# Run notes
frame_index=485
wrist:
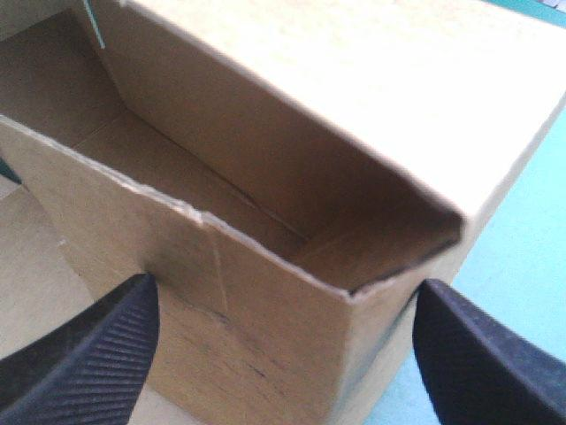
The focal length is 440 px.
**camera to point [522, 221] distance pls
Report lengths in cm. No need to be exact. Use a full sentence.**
The range from the camera to point [522, 221] is 29 cm.

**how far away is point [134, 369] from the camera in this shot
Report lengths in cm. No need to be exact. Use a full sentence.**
Point [134, 369] is at a depth of 11 cm.

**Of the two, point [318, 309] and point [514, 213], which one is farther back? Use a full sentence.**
Ranking point [318, 309] and point [514, 213] by depth, the farther comes out as point [514, 213].

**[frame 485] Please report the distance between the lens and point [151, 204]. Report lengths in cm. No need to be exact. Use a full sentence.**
The range from the camera to point [151, 204] is 10 cm.

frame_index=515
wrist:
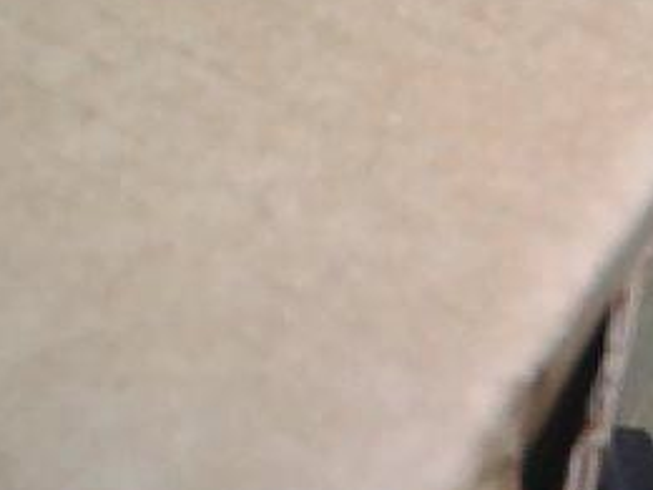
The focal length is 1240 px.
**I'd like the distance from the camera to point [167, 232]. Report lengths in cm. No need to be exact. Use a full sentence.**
The z-distance from the camera to point [167, 232] is 9 cm.

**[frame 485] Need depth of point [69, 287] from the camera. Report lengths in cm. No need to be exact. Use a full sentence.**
The photo places point [69, 287] at a depth of 28 cm.

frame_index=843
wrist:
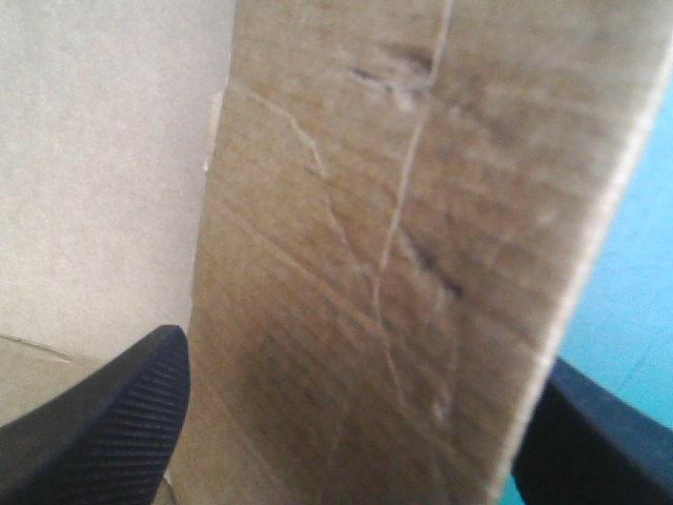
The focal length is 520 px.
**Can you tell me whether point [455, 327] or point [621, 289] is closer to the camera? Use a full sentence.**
Of point [455, 327] and point [621, 289], nearest the camera position is point [455, 327].

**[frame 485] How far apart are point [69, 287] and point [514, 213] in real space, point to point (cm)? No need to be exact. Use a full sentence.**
From point [69, 287] to point [514, 213] it is 29 cm.

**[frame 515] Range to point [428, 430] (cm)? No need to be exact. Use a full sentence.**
Measured from the camera, point [428, 430] is 9 cm away.

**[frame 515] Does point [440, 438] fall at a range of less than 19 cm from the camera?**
Yes.

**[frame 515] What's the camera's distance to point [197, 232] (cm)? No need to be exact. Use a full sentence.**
The camera is separated from point [197, 232] by 9 cm.

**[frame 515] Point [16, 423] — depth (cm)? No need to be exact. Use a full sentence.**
The camera sees point [16, 423] at a depth of 9 cm.

